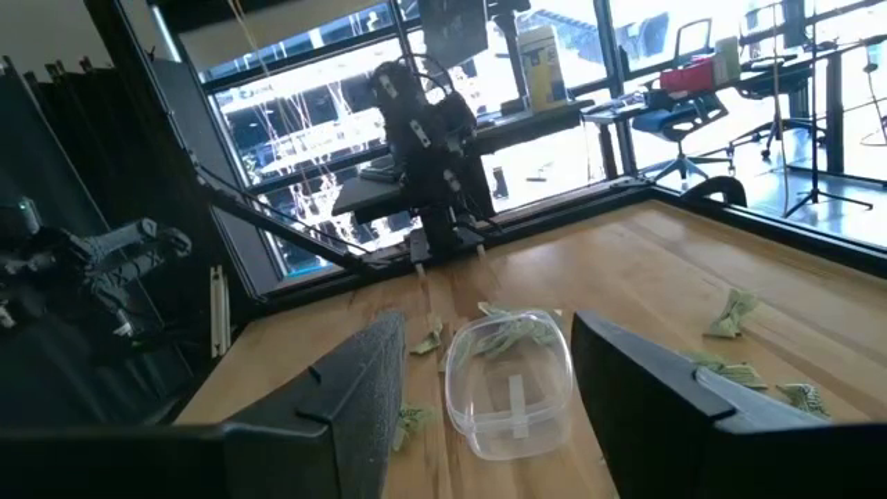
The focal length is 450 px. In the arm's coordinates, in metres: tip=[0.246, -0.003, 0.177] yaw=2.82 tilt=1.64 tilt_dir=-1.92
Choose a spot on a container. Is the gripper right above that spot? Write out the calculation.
Container: at (509, 366)
Spot straight below the gripper: below the image
Offset right in the image ≈ -0.006 m
Offset up in the image ≈ 0.276 m
Image right, in the arm's axes = (cos(yaw), sin(yaw)) = (cos(2.82), sin(2.82)) = (-0.949, 0.316)
Image up, in the arm's axes = (-sin(yaw), cos(yaw)) = (-0.316, -0.949)
Move = offset right × image right + offset up × image up = -0.006 × (-0.949, 0.316) + 0.276 × (-0.316, -0.949) = (-0.082, -0.264) m
Target = tip + move = (0.246, -0.003) + (-0.082, -0.264) = (0.164, -0.267) m
Distance to move = √((-0.082)² + (-0.264)²) = 0.276 m
Lined up (within 0.02 m)? 0.276 ≥ 0.02, so no
